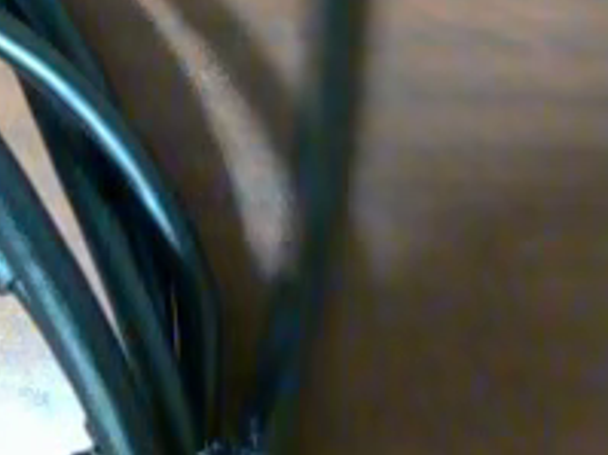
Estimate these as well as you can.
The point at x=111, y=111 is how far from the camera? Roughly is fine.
0.10 metres.
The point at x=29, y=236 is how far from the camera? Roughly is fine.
0.09 metres.
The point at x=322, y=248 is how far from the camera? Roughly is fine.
0.10 metres.
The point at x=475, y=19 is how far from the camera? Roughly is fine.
0.10 metres.
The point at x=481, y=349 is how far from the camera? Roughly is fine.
0.10 metres.
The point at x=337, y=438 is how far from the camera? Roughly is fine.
0.10 metres.
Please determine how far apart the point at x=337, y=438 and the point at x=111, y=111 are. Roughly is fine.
0.04 metres.
